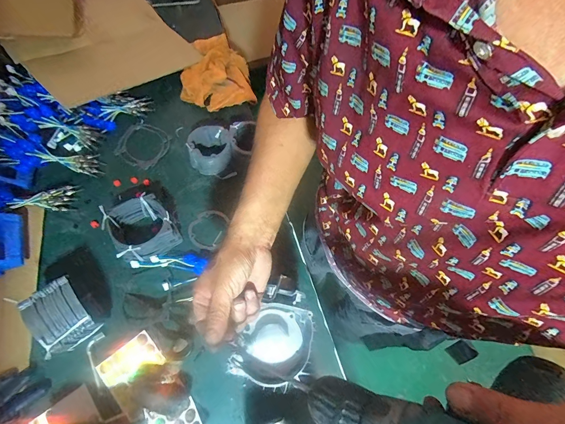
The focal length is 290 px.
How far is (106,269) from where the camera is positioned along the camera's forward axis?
624 mm

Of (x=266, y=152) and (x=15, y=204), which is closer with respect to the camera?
(x=266, y=152)

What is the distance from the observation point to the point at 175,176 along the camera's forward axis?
0.736 m

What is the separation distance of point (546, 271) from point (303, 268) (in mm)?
513

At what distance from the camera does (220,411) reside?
54.8 cm

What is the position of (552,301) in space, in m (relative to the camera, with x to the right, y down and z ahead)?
(0.187, 0.062, 0.199)

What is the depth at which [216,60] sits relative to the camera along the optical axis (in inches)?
32.62

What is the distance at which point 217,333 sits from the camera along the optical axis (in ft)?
1.046

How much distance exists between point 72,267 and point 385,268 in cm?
63.5

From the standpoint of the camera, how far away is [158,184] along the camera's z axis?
2.365ft

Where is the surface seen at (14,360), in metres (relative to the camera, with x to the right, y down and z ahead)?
(-0.498, 0.275, 0.532)

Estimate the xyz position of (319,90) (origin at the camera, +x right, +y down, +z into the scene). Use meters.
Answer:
(0.033, -0.109, 0.256)

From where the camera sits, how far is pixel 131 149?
754mm

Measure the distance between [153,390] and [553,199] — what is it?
1.998 feet

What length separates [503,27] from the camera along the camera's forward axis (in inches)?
5.70

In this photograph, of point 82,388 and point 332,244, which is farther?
point 82,388

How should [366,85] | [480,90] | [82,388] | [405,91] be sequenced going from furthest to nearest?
[82,388] > [366,85] > [405,91] > [480,90]

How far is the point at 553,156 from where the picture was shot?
5.90 inches

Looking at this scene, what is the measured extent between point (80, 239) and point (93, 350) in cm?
23.7

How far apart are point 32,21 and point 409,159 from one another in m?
1.523

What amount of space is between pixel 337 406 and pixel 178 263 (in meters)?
0.504

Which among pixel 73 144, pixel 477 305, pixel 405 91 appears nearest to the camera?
pixel 405 91

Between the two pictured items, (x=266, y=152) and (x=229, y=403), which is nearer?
(x=266, y=152)
